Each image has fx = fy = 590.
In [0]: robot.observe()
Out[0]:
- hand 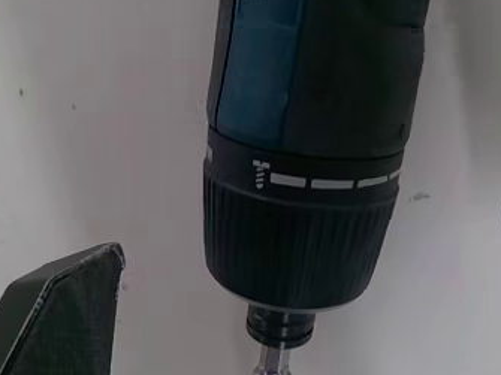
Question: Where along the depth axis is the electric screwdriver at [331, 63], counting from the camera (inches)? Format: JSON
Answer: {"result_in": 4}

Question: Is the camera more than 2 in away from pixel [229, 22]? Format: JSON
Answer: {"result": true}

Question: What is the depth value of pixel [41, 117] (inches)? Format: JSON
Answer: {"result_in": 6}

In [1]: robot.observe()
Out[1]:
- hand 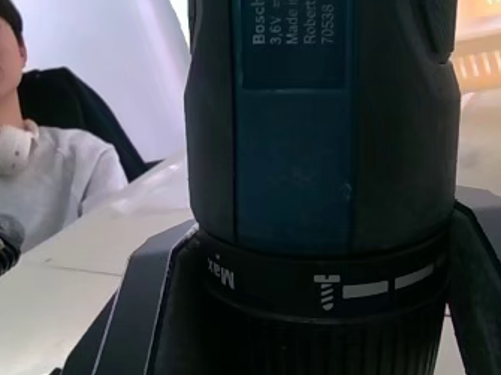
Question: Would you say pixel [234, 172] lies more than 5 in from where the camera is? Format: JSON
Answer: {"result": false}

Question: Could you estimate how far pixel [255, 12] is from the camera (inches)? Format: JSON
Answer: {"result_in": 3}

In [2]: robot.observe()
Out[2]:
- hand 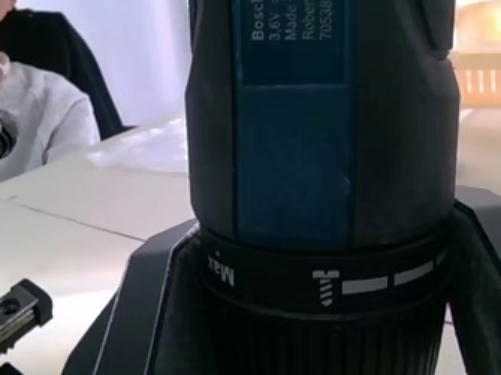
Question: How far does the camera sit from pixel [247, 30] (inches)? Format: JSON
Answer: {"result_in": 3}

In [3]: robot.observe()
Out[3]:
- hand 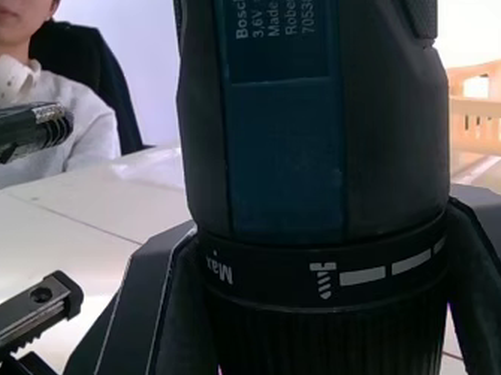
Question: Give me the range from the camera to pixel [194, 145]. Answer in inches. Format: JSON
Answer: {"result_in": 3}

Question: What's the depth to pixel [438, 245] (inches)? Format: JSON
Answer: {"result_in": 3}

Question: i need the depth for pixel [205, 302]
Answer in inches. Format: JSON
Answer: {"result_in": 3}

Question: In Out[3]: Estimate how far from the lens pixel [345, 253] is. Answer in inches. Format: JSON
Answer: {"result_in": 3}

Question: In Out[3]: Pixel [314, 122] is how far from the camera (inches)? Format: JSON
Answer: {"result_in": 3}

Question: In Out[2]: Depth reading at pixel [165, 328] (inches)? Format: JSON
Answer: {"result_in": 3}

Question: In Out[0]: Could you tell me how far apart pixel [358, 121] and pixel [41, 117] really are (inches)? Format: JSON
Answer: {"result_in": 4}

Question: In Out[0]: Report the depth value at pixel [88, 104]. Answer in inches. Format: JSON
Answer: {"result_in": 6}

